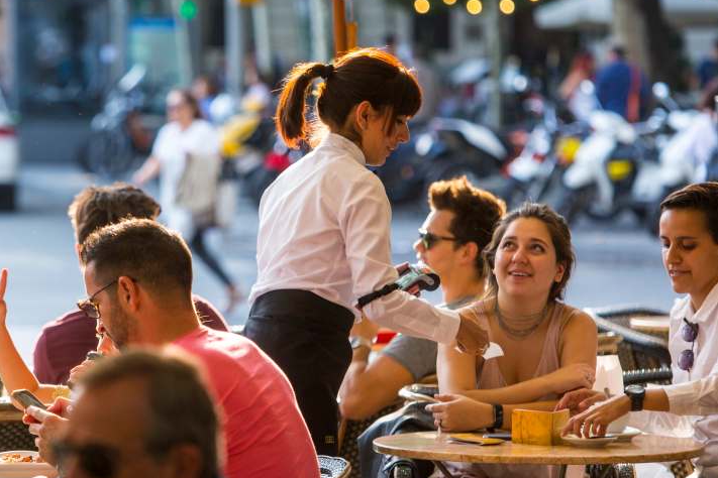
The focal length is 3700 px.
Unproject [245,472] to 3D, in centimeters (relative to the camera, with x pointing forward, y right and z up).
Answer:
(799, -24, -50)

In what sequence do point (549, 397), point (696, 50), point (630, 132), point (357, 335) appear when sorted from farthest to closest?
point (696, 50), point (630, 132), point (357, 335), point (549, 397)

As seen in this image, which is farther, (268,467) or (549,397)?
(549,397)

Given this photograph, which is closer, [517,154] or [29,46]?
[517,154]

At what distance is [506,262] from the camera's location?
38.4 feet

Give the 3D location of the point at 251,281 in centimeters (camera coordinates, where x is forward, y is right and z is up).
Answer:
(3368, -97, -39)

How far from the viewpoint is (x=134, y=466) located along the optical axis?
4885 mm

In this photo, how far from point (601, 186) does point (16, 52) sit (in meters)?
39.7

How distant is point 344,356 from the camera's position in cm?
1162

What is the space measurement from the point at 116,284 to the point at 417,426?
4.02 meters

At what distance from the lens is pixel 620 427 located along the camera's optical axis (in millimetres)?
10615

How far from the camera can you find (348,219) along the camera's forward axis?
444 inches

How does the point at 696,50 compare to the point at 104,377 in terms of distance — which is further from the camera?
the point at 696,50

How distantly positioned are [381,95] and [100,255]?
3215 mm

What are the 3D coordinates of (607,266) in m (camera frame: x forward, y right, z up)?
(35.36, 2.37, -0.26)

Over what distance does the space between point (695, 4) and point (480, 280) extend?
50615 millimetres

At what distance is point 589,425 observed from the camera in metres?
10.2

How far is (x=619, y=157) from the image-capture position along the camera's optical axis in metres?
40.4

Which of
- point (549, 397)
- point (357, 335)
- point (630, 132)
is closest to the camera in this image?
point (549, 397)

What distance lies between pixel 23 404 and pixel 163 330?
78.6 inches

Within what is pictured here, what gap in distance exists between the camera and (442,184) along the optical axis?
13565 mm

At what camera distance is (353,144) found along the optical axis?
37.4 ft

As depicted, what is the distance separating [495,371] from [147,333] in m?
3.78
